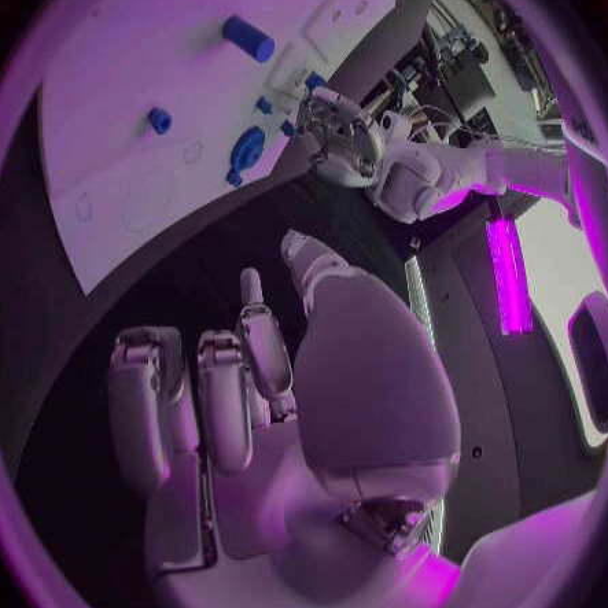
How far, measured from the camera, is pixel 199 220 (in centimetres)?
28.2

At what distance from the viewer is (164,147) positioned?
0.370 ft

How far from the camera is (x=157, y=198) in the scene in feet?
0.484

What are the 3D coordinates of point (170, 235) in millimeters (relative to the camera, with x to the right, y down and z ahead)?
(-199, -84, 228)

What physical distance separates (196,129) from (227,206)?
0.222 meters

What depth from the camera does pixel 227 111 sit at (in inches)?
5.82

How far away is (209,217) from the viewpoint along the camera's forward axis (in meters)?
0.307

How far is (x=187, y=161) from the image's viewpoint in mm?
153

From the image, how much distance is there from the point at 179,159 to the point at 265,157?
8.38 inches

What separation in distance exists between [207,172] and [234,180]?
56 millimetres

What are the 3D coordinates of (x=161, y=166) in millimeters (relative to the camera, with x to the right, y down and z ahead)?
(-133, -105, 125)

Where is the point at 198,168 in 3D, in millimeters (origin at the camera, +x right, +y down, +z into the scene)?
(-125, -131, 178)

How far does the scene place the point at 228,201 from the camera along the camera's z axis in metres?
0.333

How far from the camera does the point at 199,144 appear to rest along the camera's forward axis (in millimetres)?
152

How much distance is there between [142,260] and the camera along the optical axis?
18.9 cm
